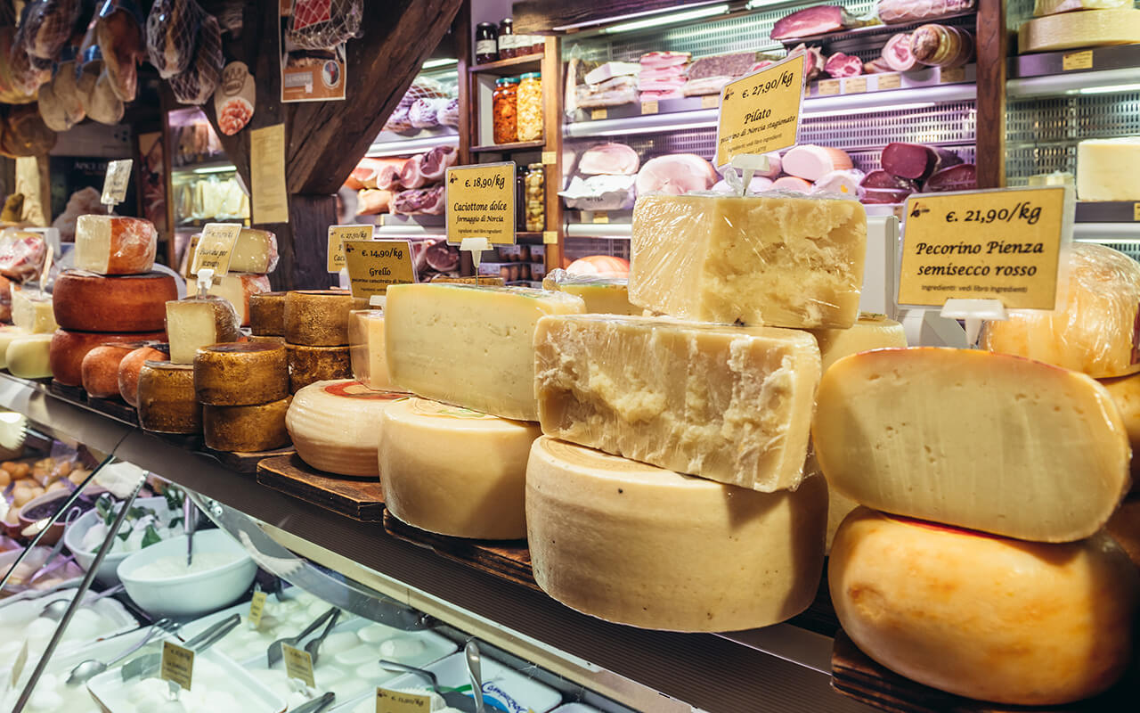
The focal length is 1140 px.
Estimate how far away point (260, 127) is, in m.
1.81
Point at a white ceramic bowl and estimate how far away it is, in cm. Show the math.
Pixel: (190, 585)
Endpoints: (123, 585), (256, 567)
Size in the image = sqrt((256 - 123)^2 + (585 - 567)^2) = 134 px
Actual size ≈ 17.5 cm
Distance = focal length * actual size / size in the image = 1140 * 17.5 / 134 = 148.9 cm
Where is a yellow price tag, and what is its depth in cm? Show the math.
Pixel: (985, 245)
Endpoints: (903, 261), (1071, 232)
Size in the image = sqrt((1071 - 903)^2 + (261 - 232)^2) = 170 px
Actual size ≈ 11.8 cm
Distance = focal length * actual size / size in the image = 1140 * 11.8 / 170 = 79.1 cm
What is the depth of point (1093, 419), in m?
0.73
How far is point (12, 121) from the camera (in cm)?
271.3
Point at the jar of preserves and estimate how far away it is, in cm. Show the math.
Pixel: (530, 107)
Endpoints: (529, 141), (532, 72)
Size in the image = sqrt((532 - 529)^2 + (141 - 72)^2) = 69 px
Actual size ≈ 15.5 cm
Distance = focal length * actual size / size in the image = 1140 * 15.5 / 69 = 256.1 cm
